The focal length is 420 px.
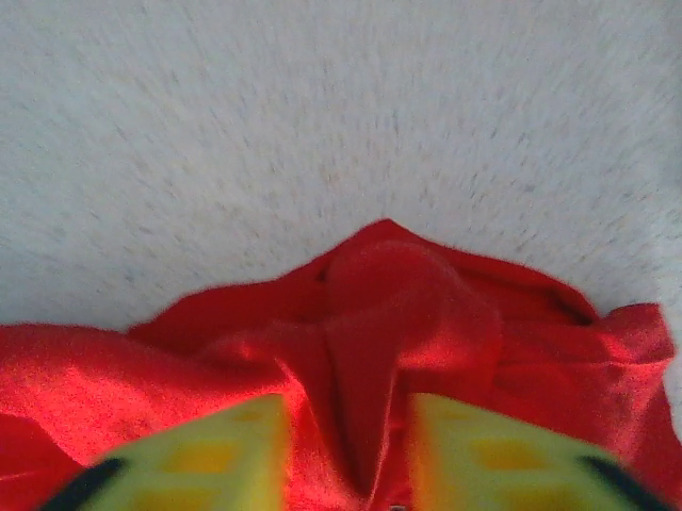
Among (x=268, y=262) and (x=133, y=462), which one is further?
(x=268, y=262)

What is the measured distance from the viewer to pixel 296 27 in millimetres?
318

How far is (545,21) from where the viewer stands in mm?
311

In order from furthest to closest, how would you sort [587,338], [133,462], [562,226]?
1. [562,226]
2. [587,338]
3. [133,462]

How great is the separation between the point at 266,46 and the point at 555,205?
0.24m

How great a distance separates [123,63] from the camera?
318 mm

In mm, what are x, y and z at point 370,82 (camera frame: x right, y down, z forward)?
(20, -131, 308)

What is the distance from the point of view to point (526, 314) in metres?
0.27

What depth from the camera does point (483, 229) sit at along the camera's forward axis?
28.6 centimetres

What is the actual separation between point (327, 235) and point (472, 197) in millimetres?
104

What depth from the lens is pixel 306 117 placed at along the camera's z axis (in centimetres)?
30.5

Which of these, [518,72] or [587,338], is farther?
[518,72]

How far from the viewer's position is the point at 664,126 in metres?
0.29

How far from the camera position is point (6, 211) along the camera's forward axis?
0.987 feet

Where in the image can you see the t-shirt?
[405,309]

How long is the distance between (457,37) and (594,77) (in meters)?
0.10

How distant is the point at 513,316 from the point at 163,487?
248 millimetres

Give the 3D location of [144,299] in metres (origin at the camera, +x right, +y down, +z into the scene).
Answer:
(-0.136, 0.027, 0.286)
